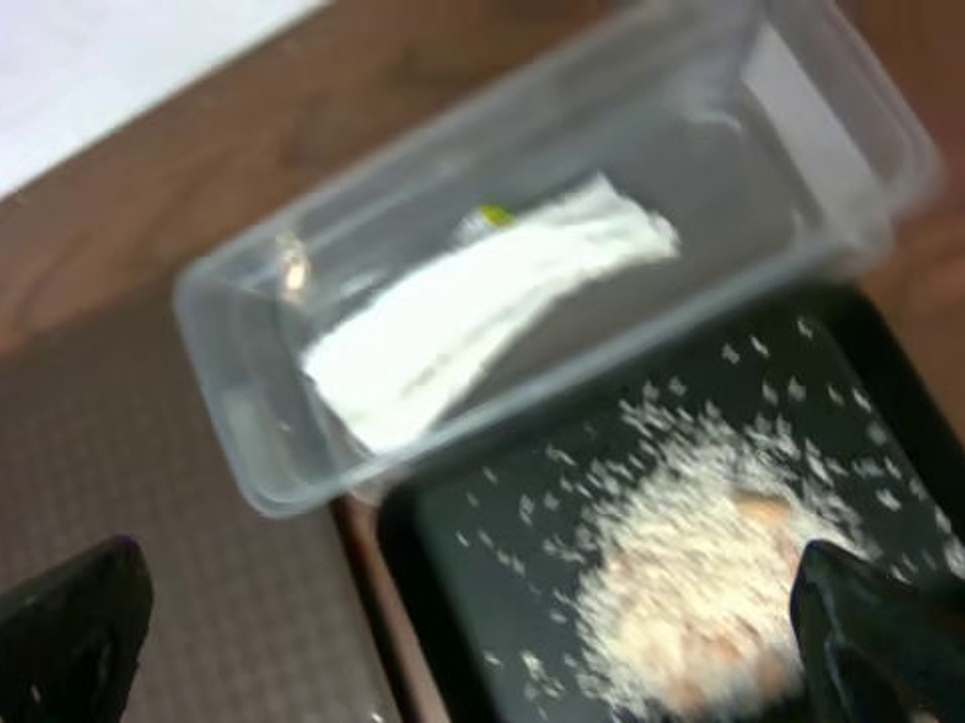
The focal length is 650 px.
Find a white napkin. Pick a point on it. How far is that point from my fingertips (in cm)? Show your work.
Where the fingertips would meet: at (461, 598), depth ≈ 9.5 cm
White napkin: at (469, 302), depth ≈ 34.4 cm
Ahead = object depth - fingertip depth = 34.4 - 9.5 = 24.9 cm
Right of the fingertips ≈ 0.4 cm
Down from the fingertips ≈ -6.5 cm
Distance = √(ahead² + right² + down²) = √(24.9² + 0.4² + (-6.5)²) = 25.7 cm
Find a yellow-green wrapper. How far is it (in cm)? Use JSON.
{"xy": [493, 215], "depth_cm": 35.1}
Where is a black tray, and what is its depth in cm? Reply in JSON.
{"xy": [489, 543], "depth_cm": 36.5}
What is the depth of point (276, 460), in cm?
32.0
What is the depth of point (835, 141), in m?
0.293
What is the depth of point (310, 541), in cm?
38.9
